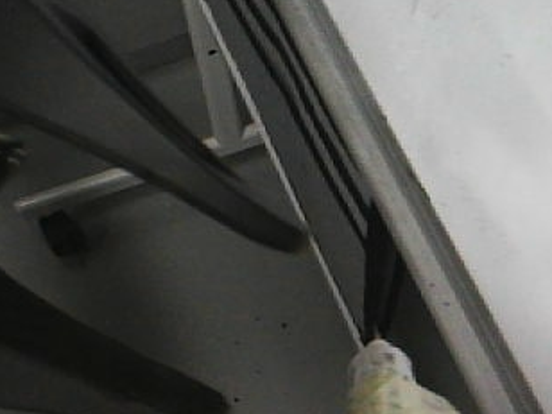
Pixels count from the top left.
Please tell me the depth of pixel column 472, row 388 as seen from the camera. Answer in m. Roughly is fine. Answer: 0.27 m
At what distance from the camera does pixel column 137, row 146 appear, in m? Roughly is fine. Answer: 0.16 m
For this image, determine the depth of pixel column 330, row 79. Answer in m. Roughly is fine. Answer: 0.33 m
